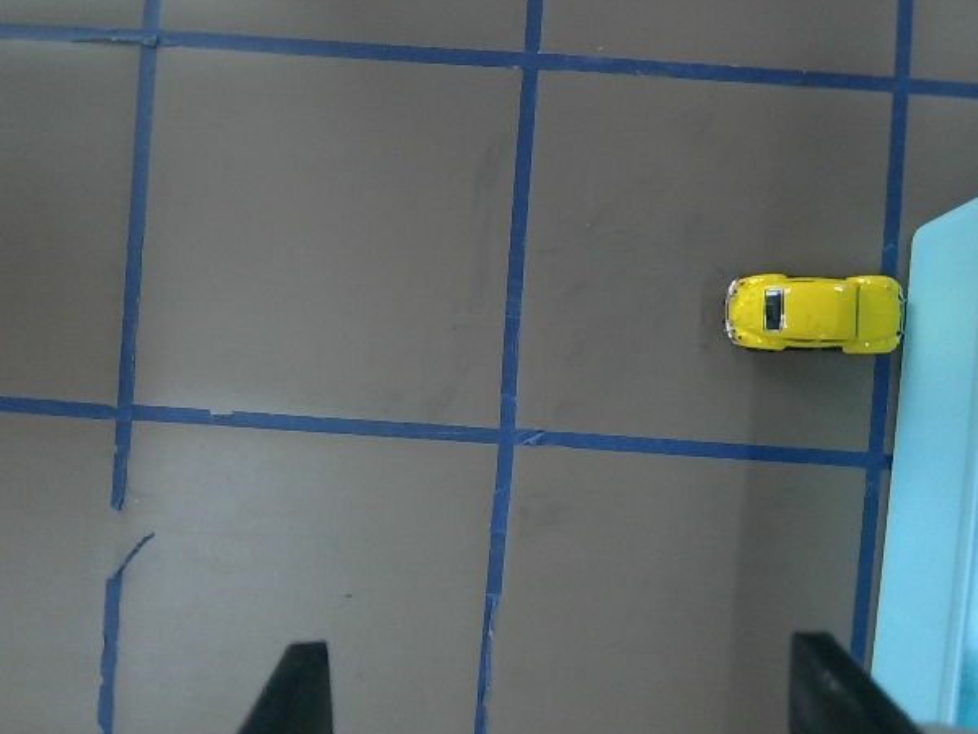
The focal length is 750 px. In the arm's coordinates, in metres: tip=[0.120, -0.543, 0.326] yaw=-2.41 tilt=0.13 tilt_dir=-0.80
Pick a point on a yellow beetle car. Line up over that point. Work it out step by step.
Yellow beetle car: pixel (773, 310)
Spot straight below the gripper: (523, 487)
Error right in the picture ≈ 0.153 m
Error up in the picture ≈ 0.109 m
Picture right, in the arm's axes = (cos(yaw), sin(yaw)) = (cos(-2.41), sin(-2.41)) = (-0.744, -0.668)
Picture up, in the arm's axes = (-sin(yaw), cos(yaw)) = (0.668, -0.744)
Move = error right × picture right + error up × picture up = 0.153 × (-0.744, -0.668) + 0.109 × (0.668, -0.744) = (-0.041, -0.183) m
New position = tip + move = (0.120, -0.543) + (-0.041, -0.183) = (0.079, -0.726) m
Length of the move = √((-0.041)² + (-0.183)²) = 0.188 m
Lined up before the move (within 0.02 m)? 0.188 ≥ 0.02, so no
